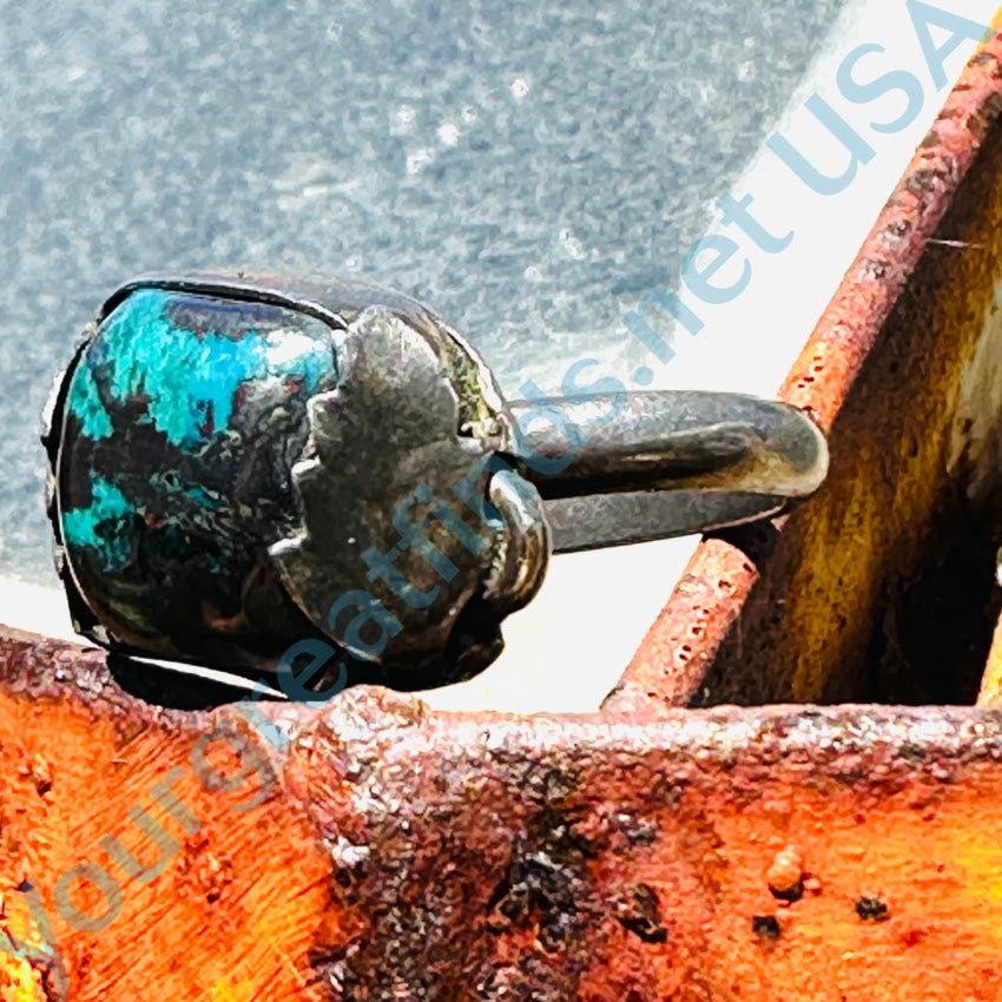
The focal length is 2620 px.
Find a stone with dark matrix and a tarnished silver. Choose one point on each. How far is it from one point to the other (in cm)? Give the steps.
Stone with dark matrix: pixel (189, 466), depth ≈ 8.7 cm
Tarnished silver: pixel (469, 485), depth ≈ 8.9 cm
Difference across the image ≈ 0.9 cm
Depth difference = 8.9 - 8.7 = 0.2 cm
Straight-line distance = √(difference across the image² + depth difference²) = √(0.9² + 0.2²) = 0.9 cm
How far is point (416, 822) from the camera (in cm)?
8.7
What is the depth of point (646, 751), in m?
0.086
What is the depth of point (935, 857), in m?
0.085
